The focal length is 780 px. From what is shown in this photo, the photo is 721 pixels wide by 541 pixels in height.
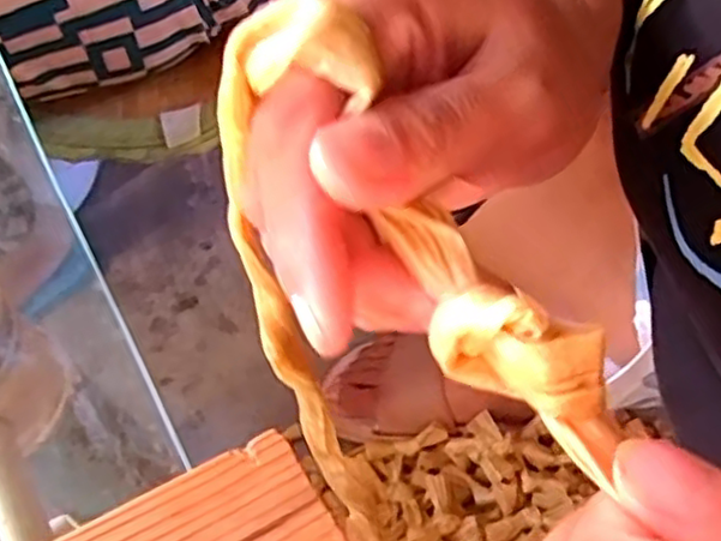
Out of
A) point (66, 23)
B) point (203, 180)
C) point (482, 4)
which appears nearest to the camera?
point (482, 4)

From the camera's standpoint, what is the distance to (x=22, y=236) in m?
0.658

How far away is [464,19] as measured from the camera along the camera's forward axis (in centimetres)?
18.2

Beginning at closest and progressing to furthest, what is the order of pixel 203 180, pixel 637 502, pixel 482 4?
pixel 637 502 → pixel 482 4 → pixel 203 180

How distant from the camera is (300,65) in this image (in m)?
0.161

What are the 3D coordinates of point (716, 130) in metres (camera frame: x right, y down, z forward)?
(0.112, -0.044, 0.245)

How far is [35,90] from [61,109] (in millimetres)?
66

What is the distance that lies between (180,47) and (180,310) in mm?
289

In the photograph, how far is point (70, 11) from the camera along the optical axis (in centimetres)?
51.5

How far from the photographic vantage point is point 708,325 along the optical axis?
272mm

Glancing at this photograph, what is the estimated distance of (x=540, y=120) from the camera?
0.180 meters

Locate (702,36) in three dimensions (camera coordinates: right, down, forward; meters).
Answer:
(0.106, -0.073, 0.243)

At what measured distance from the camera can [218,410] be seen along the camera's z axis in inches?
29.73

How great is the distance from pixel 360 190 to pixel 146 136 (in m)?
0.531

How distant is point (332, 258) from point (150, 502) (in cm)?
9.8

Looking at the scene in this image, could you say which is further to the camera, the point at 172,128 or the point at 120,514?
the point at 172,128

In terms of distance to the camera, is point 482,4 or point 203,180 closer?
point 482,4

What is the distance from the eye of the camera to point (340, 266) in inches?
6.12

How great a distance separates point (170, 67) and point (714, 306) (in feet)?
1.655

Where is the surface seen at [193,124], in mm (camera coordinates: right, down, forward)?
(-136, -119, 643)

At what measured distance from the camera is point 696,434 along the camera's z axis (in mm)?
350

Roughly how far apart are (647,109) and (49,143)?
49.1 cm

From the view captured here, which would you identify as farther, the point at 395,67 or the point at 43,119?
the point at 43,119
